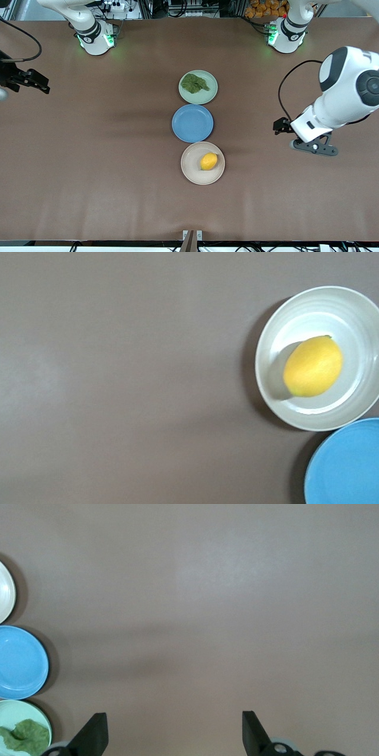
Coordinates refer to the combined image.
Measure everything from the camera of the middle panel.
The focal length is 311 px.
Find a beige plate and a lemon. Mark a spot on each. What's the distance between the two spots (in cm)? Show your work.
Beige plate: pixel (365, 397), depth ≈ 44.1 cm
Lemon: pixel (312, 367), depth ≈ 38.8 cm
Gap across the image ≈ 11.0 cm
Depth gap = 44.1 - 38.8 = 5.3 cm
Distance = sqrt(gap across the image^2 + depth gap^2) = sqrt(11.0^2 + 5.3^2) = 12.2 cm
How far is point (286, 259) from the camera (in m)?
0.426
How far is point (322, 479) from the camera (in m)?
0.471
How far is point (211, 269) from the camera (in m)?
0.421
